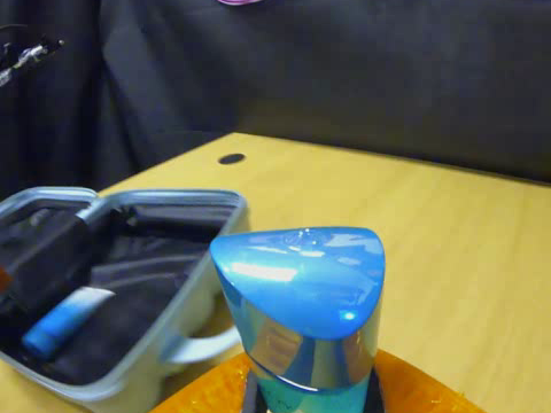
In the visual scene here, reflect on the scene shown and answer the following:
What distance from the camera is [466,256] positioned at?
382 millimetres

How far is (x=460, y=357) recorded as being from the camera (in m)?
0.263

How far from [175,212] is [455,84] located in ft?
1.603

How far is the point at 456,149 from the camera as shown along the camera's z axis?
576 millimetres

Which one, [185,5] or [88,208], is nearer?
[88,208]

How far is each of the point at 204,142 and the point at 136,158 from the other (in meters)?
0.375

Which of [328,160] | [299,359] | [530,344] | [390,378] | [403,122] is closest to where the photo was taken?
[299,359]

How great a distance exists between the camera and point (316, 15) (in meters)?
0.583

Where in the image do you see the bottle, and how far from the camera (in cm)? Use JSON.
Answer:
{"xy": [303, 329], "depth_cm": 7.6}

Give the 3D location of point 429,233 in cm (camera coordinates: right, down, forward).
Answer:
(19.8, 4.1, 43.8)

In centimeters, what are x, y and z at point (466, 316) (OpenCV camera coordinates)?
(18.2, 12.4, 30.4)

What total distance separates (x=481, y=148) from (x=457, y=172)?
0.214 feet

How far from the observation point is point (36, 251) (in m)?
0.367

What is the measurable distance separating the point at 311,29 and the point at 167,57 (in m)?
0.448

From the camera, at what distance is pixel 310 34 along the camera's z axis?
61.3cm

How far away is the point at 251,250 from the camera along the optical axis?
0.293 feet

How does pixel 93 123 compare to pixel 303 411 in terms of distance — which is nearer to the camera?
pixel 303 411

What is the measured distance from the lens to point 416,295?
0.346m
